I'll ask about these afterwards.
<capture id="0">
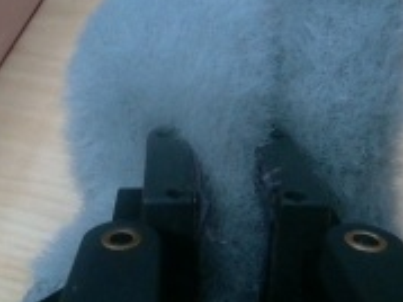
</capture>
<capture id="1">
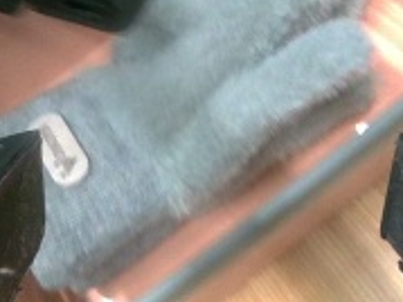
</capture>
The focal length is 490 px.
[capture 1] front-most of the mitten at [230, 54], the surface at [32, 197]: The surface at [32, 197]
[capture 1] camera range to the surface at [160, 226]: 20.0 centimeters
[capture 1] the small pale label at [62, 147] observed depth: 20.0 centimeters
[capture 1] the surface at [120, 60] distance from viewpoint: 22.1 centimeters
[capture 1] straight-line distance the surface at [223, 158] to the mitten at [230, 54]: 4.7 centimeters
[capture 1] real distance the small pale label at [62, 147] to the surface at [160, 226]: 5.2 centimeters
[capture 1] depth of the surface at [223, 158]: 20.1 centimeters
